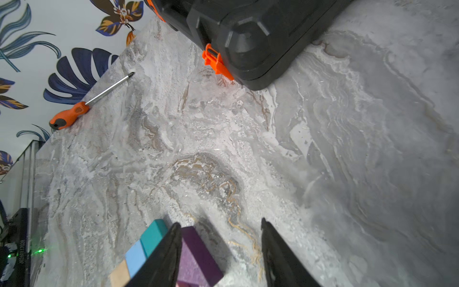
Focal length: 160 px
Forward gap along the approach axis between gripper tips and the purple wooden triangular block at (199,271), in centimetres? A rough figure will do.
2 cm
Is it a move to the right to line the TCP up with the purple wooden triangular block at (199,271)?
[A] No [B] Yes
[A] No
Looking at the wrist camera feed, what's the up/down separation between the purple wooden triangular block at (199,271) and the gripper's pointing line?
[A] 9 cm down [B] 9 cm up
[A] 9 cm down
